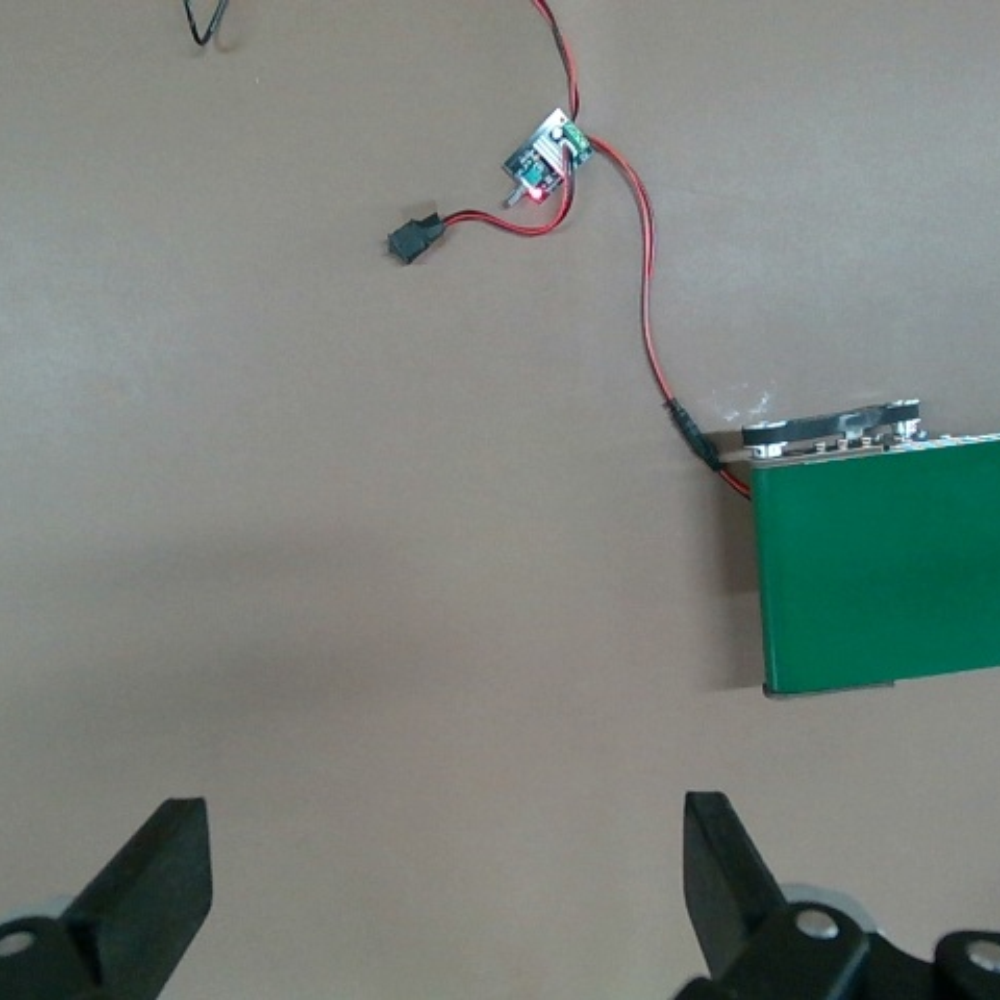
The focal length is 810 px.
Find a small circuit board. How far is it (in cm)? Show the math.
Pixel: (534, 165)
Opposite edges: (507, 199), (577, 128)
Span in pixels = sqrt((577 - 507)**2 + (199 - 128)**2) = 100 px
True span ~ 6.3 cm
Depth = focal length * true span / span in pixels = 810 * 6.3 / 100 = 51.0 cm
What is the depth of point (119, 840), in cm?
61.2
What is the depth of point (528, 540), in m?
0.575
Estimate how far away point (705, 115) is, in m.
0.526
